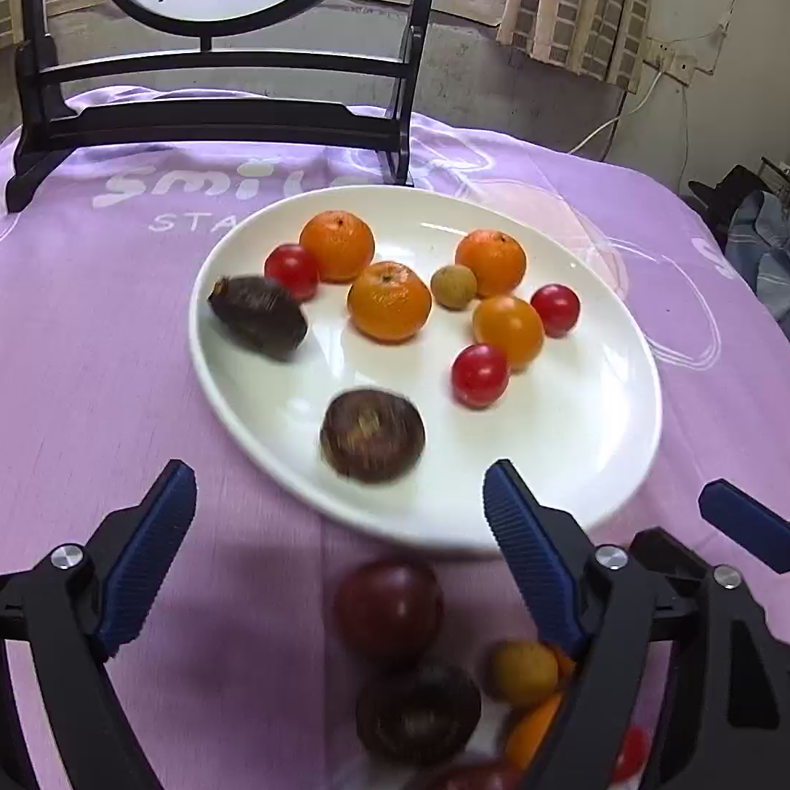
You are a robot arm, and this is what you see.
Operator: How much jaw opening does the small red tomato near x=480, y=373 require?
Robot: Looks like 2.7 cm.
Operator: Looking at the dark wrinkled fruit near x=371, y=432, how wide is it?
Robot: Roughly 4.1 cm.
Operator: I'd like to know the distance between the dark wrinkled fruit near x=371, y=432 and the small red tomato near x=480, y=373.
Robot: Just about 6.5 cm.
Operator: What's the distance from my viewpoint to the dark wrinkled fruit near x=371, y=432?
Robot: The depth is 17.0 cm.
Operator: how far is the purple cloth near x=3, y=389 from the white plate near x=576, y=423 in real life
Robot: approx 30.5 cm
